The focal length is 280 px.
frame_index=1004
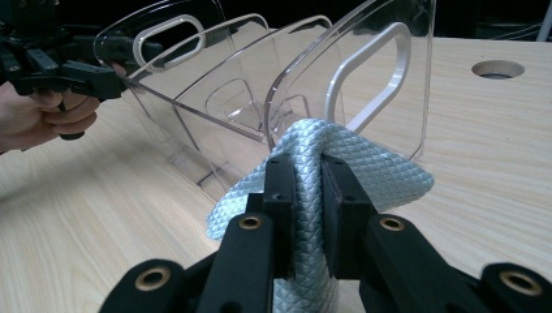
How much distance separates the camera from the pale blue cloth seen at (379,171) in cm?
11.3
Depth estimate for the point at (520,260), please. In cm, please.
17.1
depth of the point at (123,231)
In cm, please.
26.4
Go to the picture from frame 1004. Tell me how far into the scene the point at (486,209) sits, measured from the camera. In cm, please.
20.0
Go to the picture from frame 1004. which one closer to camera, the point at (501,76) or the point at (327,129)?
point at (327,129)
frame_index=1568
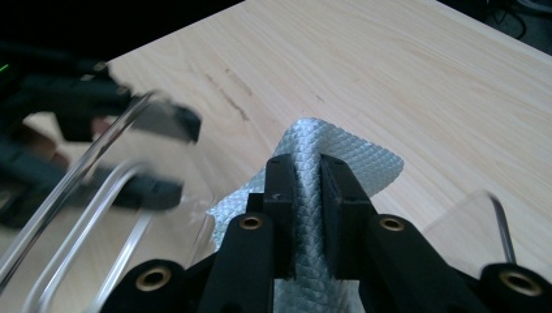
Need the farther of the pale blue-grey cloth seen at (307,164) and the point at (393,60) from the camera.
point at (393,60)
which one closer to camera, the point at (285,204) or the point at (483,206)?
point at (285,204)
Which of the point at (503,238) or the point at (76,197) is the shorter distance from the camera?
point at (76,197)
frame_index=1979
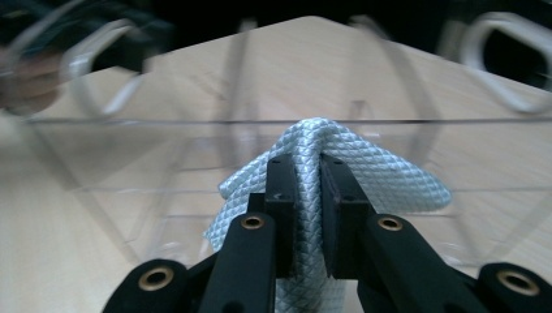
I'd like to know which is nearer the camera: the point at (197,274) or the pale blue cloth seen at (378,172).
point at (197,274)
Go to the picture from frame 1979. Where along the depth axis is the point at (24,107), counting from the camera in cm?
23.0
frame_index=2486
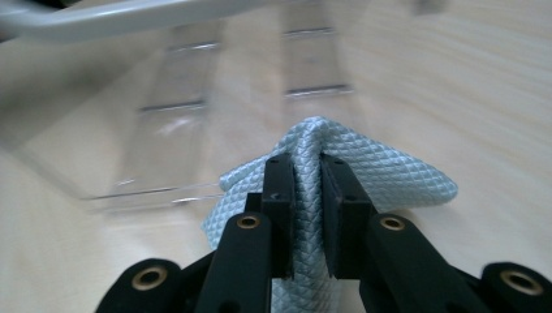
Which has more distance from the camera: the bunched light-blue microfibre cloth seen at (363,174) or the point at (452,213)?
point at (452,213)
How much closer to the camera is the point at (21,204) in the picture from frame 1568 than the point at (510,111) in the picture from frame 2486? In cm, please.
4.3
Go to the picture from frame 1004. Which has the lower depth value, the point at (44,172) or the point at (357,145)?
point at (357,145)
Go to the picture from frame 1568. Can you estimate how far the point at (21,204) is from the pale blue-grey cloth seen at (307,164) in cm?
11.8
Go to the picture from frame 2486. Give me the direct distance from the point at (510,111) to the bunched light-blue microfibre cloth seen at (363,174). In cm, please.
11.9
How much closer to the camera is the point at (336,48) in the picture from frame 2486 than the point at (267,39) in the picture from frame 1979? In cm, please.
29.6
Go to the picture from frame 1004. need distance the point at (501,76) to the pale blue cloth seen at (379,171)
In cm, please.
32.3
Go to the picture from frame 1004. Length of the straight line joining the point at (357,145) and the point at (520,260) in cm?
14.7
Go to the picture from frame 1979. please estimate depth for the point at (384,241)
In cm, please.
6.0
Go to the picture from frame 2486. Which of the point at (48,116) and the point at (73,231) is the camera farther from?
point at (48,116)
